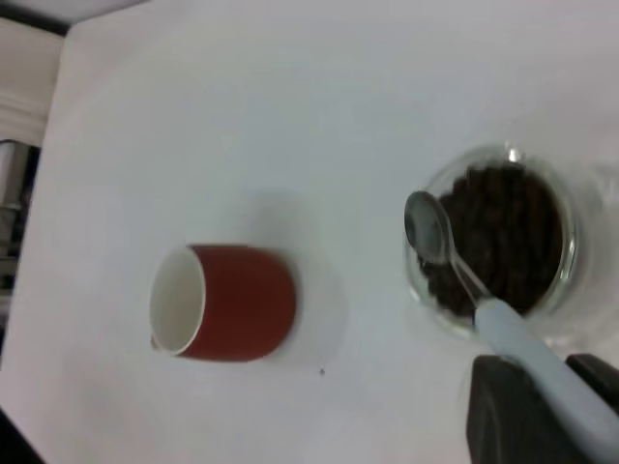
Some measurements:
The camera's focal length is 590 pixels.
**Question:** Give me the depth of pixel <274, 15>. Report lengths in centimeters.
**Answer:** 53.1

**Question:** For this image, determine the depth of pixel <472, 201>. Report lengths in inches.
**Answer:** 11.6

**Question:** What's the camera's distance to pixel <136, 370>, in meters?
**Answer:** 0.629

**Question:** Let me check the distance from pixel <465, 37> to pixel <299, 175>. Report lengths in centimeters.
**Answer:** 16.6

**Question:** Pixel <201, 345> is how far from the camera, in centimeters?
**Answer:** 41.3

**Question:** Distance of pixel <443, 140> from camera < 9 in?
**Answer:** no

